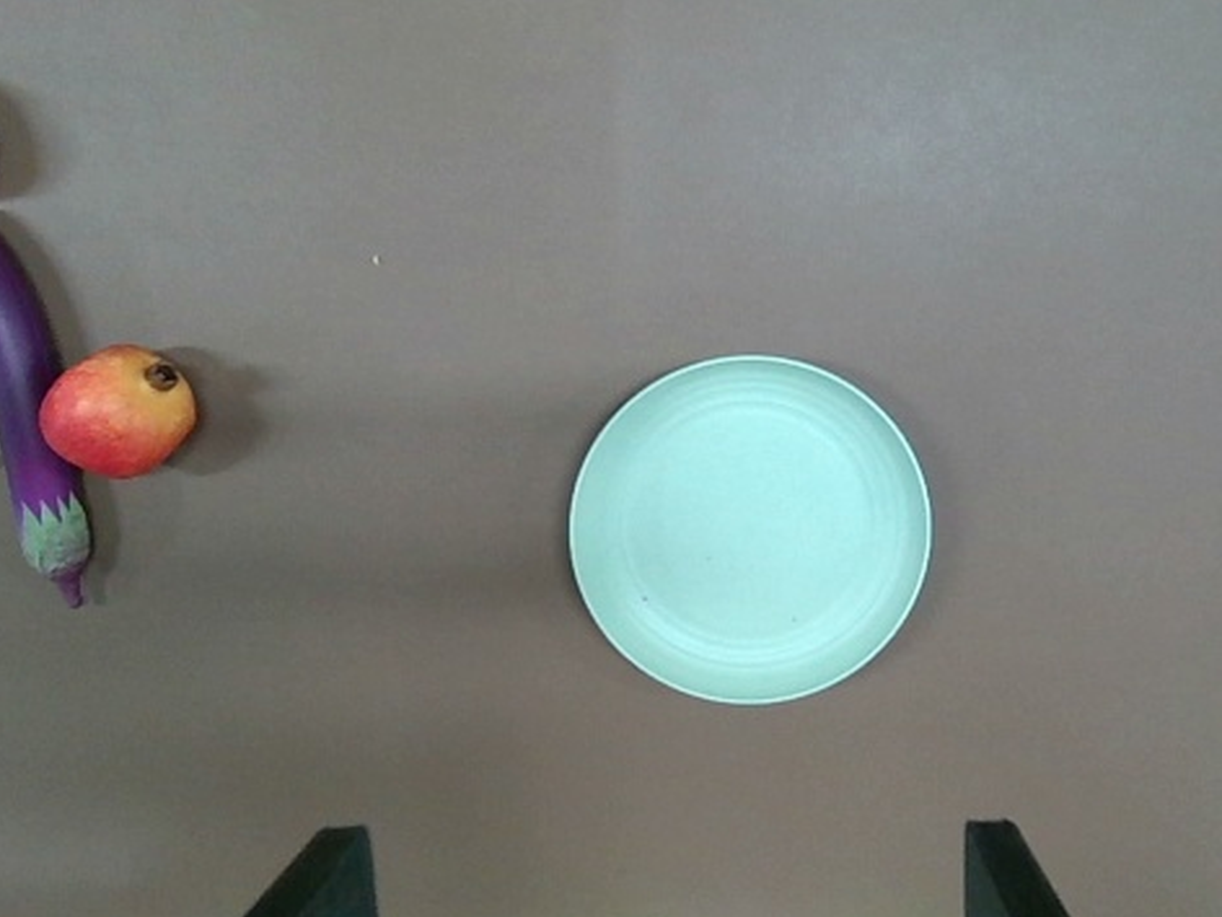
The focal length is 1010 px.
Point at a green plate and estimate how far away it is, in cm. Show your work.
Location: (752, 527)
Endpoints: (568, 529), (930, 529)
Size in pixels = 930 - 568 = 362 px
True size ≈ 22.5 cm
Depth = focal length * true size / size in pixels = 1010 * 22.5 / 362 = 62.8 cm
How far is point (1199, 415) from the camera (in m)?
0.630
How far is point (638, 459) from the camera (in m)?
0.624
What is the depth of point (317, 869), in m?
0.134
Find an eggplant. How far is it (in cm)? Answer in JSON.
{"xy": [3, 371], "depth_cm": 58.4}
